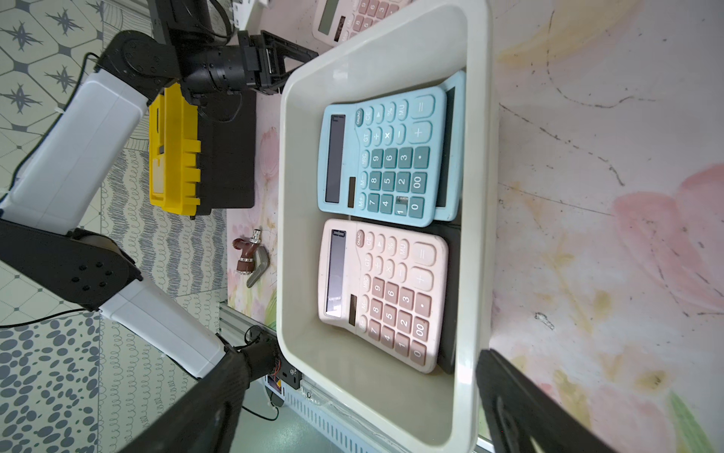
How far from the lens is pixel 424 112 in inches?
9.14

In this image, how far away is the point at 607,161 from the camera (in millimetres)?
217

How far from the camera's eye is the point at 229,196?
0.571 metres

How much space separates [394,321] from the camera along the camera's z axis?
251mm

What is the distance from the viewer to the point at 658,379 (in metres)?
0.199

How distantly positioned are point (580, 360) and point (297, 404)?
0.478 m

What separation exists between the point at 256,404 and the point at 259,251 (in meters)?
0.346

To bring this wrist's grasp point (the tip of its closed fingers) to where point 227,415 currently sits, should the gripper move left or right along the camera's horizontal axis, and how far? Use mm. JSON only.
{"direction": "left", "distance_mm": 45}

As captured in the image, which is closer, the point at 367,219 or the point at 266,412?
the point at 367,219

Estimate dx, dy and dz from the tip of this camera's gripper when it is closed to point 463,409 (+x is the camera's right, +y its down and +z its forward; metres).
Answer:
(0.063, 0.056, 0.059)

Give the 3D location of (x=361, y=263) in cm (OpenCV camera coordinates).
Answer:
(0.3, 4.3, 28.1)

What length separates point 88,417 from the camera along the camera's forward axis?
56.3 centimetres

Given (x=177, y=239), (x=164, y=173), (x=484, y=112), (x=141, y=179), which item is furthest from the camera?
(x=177, y=239)

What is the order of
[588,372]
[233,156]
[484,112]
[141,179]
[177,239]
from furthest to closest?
[177,239] → [141,179] → [233,156] → [588,372] → [484,112]

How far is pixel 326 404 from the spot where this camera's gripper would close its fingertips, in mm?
435

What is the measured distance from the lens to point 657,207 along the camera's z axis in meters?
0.199

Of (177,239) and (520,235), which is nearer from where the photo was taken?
(520,235)

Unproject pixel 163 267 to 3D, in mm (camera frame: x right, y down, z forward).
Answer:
(-511, 113, 664)

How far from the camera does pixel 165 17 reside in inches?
13.07

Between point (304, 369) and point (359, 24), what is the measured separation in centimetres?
42.8

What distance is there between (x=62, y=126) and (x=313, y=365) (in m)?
0.367

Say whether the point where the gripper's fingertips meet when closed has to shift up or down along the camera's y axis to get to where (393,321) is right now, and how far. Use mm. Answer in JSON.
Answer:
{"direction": "down", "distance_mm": 42}

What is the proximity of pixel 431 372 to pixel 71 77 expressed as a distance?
86.4cm

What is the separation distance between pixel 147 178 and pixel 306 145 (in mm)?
579

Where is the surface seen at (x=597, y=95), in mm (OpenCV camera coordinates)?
(209, -102, 221)

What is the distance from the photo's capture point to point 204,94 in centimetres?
39.5
